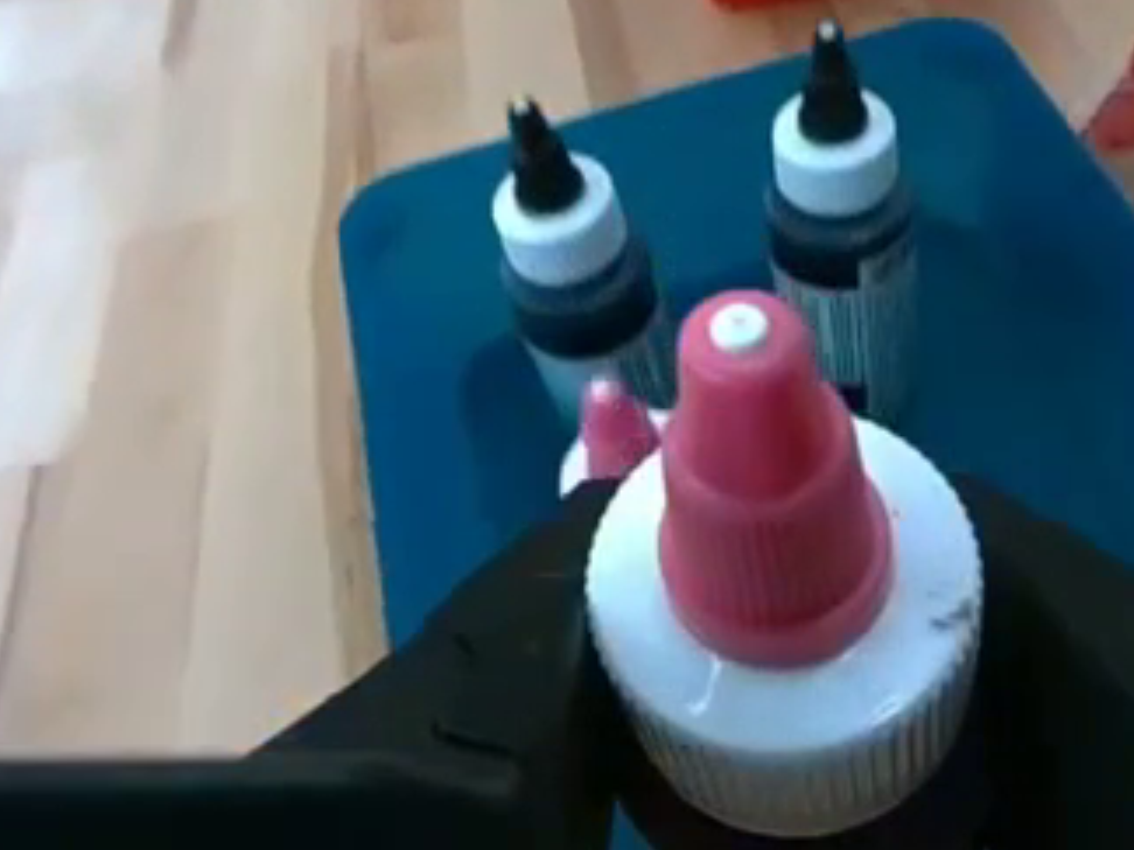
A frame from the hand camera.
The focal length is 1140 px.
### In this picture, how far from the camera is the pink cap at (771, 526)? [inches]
That's 2.7 inches.

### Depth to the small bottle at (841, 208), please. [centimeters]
That's 25.0 centimeters.

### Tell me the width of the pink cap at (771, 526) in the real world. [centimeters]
Around 1.2 centimeters, I'd say.

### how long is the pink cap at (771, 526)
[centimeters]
That's around 2.5 centimeters.

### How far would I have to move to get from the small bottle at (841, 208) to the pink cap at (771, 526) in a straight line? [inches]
Around 7.4 inches.

